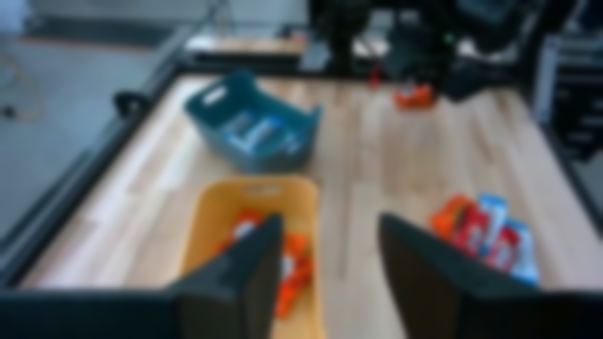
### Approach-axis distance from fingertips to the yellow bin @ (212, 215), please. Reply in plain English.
The remaining forward travel before the fingers are even with the yellow bin @ (212, 215) is 24.1 cm.

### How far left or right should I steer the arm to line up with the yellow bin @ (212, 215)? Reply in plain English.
Relative to the jaws, the side-to-side position of the yellow bin @ (212, 215) is 12.5 cm to the left.

